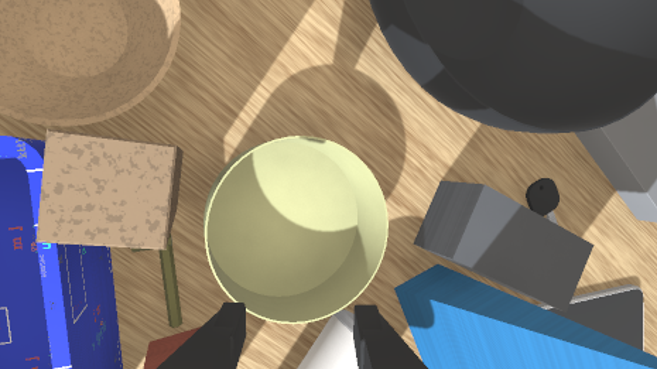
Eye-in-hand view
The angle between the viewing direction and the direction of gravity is 19°.
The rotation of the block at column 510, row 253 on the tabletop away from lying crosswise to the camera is 26°.
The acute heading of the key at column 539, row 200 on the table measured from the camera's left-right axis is 64°.
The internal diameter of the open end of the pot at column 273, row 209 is 10.0 centimetres.
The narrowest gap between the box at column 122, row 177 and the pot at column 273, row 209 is 1.5 centimetres.
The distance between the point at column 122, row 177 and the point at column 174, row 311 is 13.7 centimetres.
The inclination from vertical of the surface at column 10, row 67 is 43°.
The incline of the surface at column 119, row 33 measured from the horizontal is 1°.
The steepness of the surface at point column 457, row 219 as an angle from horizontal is 90°.
